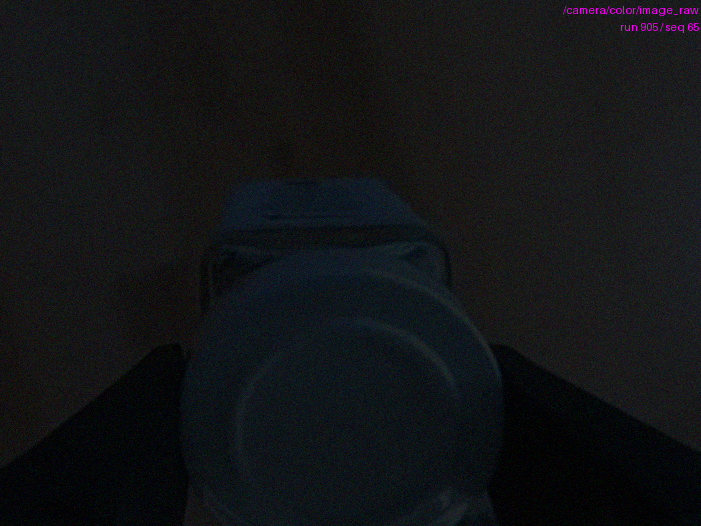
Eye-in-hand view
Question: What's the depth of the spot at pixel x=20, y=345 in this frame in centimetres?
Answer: 35.7

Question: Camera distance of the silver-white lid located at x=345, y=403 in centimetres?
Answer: 9.1

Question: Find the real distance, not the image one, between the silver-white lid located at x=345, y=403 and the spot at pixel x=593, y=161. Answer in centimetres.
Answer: 41.8

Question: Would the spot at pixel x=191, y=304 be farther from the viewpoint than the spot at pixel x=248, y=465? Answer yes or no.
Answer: yes

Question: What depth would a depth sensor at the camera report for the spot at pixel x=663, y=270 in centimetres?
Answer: 48.6

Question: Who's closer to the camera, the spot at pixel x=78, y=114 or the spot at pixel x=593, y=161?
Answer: spot at pixel x=78, y=114

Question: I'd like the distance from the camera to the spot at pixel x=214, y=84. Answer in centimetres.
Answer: 39.2

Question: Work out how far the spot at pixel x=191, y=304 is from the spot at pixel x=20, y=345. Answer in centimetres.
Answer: 9.6

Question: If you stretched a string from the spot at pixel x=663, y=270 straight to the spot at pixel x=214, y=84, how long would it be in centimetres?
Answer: 31.8

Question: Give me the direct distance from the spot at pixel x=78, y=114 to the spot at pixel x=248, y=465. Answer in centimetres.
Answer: 32.8

